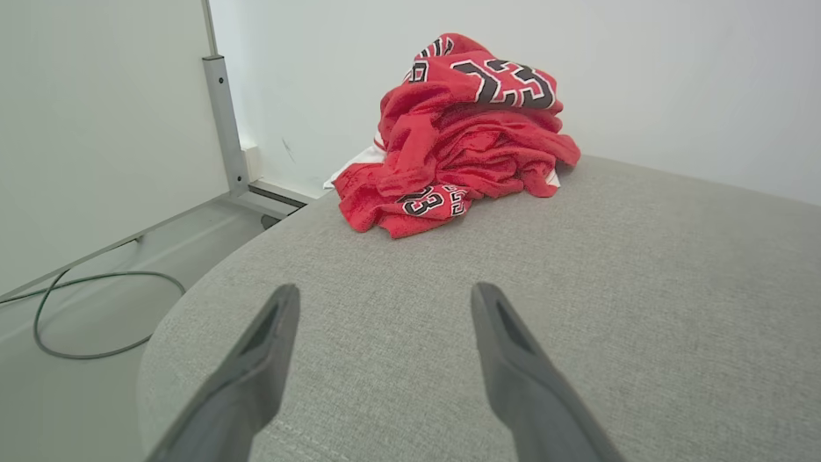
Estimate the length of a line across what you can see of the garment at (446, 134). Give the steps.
Real size ≈ 15.6 cm
Opposite edges: (423, 50), (467, 209)
Size in pixels = sqrt((467 - 423)^2 + (209 - 50)^2) = 165 px
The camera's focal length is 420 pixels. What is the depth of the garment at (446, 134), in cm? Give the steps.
Distance = focal length * real size / size in pixels = 420 * 15.6 / 165 = 39.7 cm
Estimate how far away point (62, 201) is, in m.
0.71
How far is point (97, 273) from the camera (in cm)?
85.0
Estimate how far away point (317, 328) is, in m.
0.28
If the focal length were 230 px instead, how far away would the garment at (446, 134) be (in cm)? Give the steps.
Distance = focal length * real size / size in pixels = 230 * 15.6 / 165 = 21.7 cm
